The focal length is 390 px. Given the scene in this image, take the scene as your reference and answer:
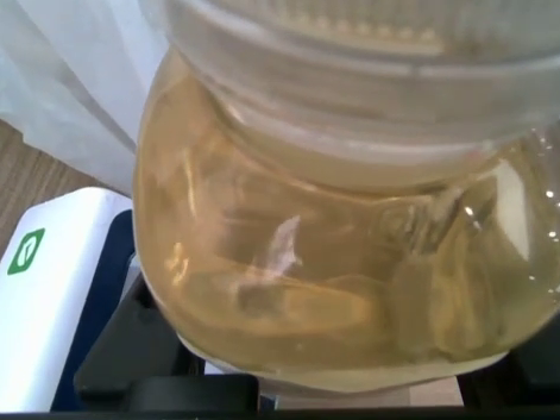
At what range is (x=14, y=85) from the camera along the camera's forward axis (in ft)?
0.496

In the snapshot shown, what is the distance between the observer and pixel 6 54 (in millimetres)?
145

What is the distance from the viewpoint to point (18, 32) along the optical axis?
0.471 feet

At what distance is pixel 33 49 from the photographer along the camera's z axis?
15.0cm

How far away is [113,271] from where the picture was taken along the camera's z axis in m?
0.148
